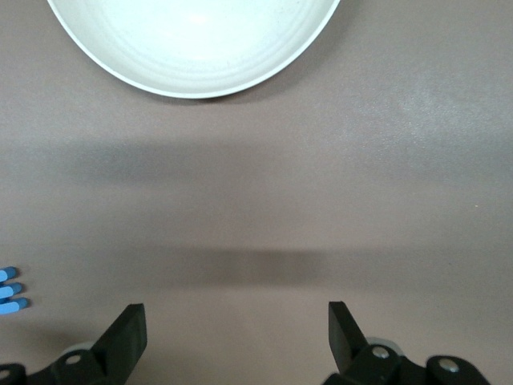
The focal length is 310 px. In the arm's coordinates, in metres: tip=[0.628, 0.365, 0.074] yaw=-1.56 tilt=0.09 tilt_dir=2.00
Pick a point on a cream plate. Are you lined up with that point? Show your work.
Cream plate: pixel (193, 48)
Where the gripper would land: (251, 256)
Error right in the picture: about -0.034 m
Error up in the picture: about 0.149 m
Picture right, in the arm's axes = (cos(yaw), sin(yaw)) = (cos(-1.56), sin(-1.56)) = (0.011, -1.000)
Picture up, in the arm's axes = (-sin(yaw), cos(yaw)) = (1.000, 0.011)
Move = error right * picture right + error up * picture up = -0.034 * (0.011, -1.000) + 0.149 * (1.000, 0.011) = (0.149, 0.036) m
New position = tip + move = (0.628, 0.365) + (0.149, 0.036) = (0.777, 0.401) m
Length of the move = sqrt(0.149^2 + 0.036^2) = 0.153 m
Lined up (within 0.02 m)? 0.153 >= 0.02, so no
